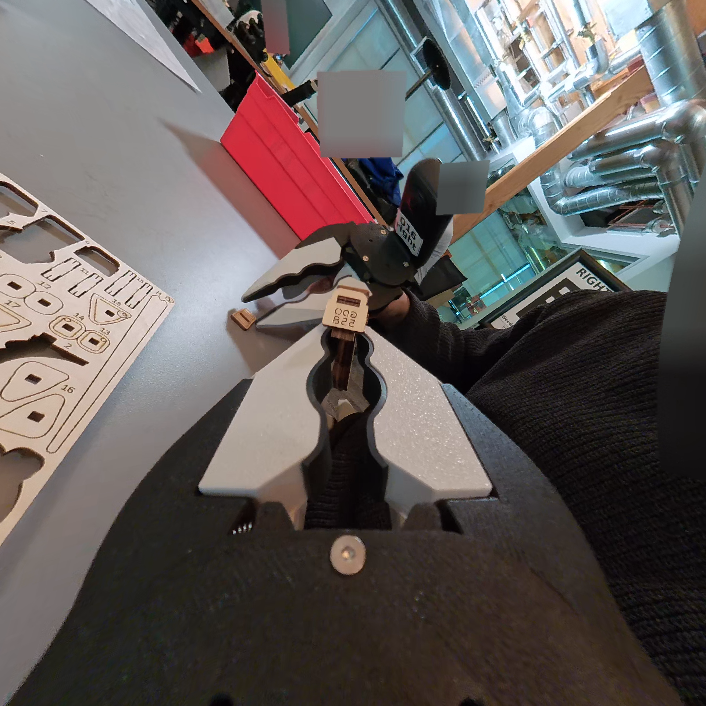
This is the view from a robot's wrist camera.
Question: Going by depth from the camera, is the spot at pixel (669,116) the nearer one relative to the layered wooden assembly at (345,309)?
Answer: no

